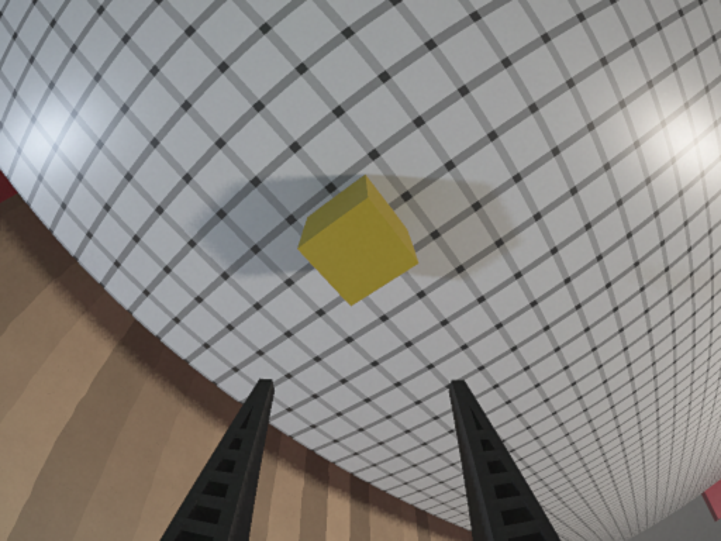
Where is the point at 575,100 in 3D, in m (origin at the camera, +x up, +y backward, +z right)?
(0.106, -0.183, 0.135)

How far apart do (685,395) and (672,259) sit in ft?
0.94

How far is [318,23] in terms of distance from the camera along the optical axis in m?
0.16

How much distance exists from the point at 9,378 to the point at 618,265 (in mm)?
720

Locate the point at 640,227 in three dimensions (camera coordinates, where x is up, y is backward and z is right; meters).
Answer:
(0.034, -0.226, 0.220)

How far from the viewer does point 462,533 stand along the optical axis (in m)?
1.10

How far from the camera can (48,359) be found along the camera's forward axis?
1.298 ft

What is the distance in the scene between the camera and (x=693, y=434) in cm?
42.7

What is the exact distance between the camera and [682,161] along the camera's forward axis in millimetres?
197

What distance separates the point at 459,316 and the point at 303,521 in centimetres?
63.9

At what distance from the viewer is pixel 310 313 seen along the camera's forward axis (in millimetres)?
257

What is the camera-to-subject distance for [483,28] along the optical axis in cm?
16.5

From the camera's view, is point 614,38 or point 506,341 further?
point 506,341

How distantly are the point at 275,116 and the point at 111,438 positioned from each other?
53.0 cm

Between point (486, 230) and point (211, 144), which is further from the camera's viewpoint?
point (486, 230)

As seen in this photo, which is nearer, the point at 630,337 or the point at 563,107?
the point at 563,107

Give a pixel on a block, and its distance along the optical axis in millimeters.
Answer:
[356, 241], 181 millimeters

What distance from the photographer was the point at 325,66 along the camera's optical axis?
177 mm
